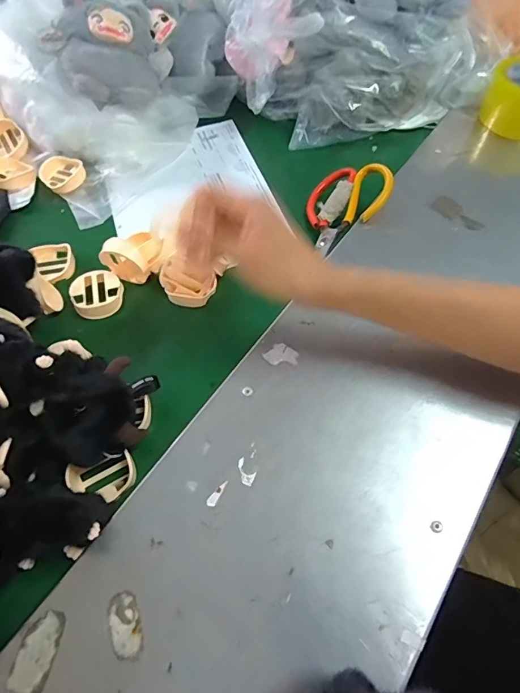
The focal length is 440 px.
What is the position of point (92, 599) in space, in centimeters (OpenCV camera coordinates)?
(-12.3, 18.6, 32.2)

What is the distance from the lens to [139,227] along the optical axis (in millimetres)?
570

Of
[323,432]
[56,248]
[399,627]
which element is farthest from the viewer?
[56,248]

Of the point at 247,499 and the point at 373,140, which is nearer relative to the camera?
the point at 247,499

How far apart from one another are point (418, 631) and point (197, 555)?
0.17m

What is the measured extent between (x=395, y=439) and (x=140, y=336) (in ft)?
0.95

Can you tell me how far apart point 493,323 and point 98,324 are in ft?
1.28

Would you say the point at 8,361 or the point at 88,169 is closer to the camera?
the point at 8,361

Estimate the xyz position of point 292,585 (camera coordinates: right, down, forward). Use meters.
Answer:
(0.024, 0.178, 0.327)

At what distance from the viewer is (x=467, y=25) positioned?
1.985 ft

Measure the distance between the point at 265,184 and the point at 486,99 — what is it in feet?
1.07

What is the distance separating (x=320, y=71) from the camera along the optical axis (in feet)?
2.02

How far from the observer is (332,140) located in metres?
0.63

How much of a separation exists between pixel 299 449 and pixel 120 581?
17.2 cm

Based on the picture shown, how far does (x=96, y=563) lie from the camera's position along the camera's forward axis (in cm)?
33.8

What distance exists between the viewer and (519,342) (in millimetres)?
348

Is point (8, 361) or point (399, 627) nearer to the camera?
point (399, 627)

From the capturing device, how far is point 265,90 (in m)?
0.61

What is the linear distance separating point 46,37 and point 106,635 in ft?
2.23

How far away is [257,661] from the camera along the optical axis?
0.31 m

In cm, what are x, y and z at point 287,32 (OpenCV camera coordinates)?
(3.7, -41.7, 58.3)

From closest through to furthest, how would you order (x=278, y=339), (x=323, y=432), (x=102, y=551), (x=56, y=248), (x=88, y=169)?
(x=102, y=551) < (x=323, y=432) < (x=278, y=339) < (x=56, y=248) < (x=88, y=169)

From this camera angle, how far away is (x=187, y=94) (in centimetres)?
66.2
